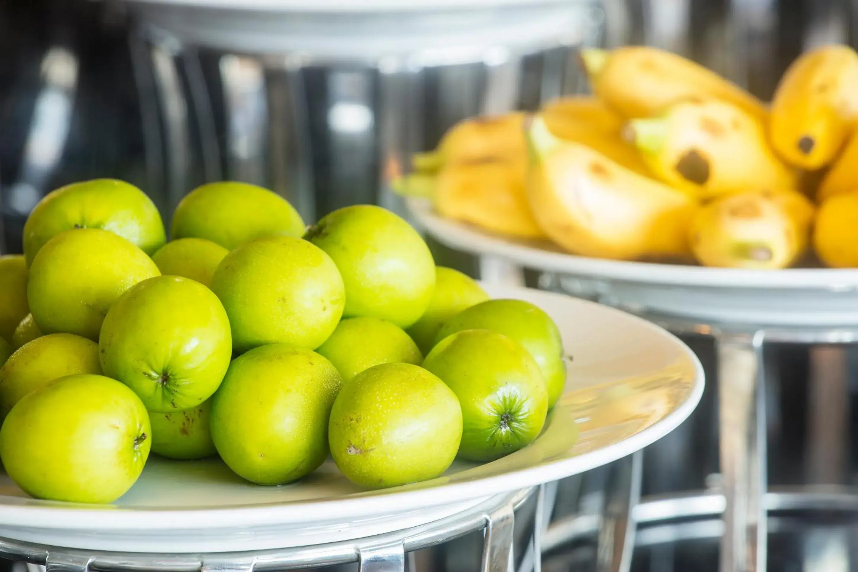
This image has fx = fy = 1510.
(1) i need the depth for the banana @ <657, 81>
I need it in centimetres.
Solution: Its depth is about 69.7 centimetres.
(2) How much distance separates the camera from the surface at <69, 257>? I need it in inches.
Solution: Depth: 18.6 inches.
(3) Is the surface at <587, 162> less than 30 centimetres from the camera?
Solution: No
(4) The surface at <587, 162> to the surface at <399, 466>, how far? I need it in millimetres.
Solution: Approximately 249 millimetres.
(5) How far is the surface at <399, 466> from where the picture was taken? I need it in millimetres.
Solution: I'd estimate 442 millimetres.
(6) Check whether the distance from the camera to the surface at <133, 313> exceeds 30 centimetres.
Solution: Yes
